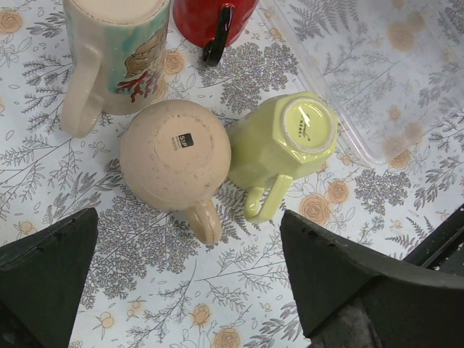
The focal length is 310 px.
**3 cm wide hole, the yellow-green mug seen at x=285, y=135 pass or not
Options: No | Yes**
No

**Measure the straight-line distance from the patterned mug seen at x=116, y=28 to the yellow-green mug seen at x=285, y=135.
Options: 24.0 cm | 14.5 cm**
14.5 cm

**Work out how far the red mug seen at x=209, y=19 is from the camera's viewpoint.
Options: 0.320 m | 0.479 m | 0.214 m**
0.320 m

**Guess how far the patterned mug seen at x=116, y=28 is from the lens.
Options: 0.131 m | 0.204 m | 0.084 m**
0.204 m

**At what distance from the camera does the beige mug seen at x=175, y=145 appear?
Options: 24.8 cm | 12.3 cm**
24.8 cm

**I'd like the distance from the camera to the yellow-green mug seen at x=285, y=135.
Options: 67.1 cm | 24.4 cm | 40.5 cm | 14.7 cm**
24.4 cm

